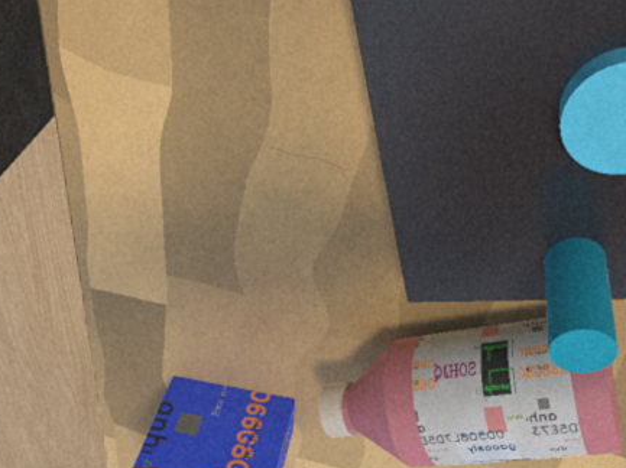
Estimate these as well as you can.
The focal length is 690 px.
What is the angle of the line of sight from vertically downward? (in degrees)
42 deg
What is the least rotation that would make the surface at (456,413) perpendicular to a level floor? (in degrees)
51 deg
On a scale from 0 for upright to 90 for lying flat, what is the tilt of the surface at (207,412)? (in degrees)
0 deg
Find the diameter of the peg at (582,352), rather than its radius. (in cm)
2.5 cm
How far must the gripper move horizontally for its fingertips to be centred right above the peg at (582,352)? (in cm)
8.3 cm
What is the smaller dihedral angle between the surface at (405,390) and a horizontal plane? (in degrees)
61 deg
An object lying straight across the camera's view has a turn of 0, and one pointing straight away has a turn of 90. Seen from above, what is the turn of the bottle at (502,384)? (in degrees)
25 deg
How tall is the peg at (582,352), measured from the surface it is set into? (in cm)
5.1 cm
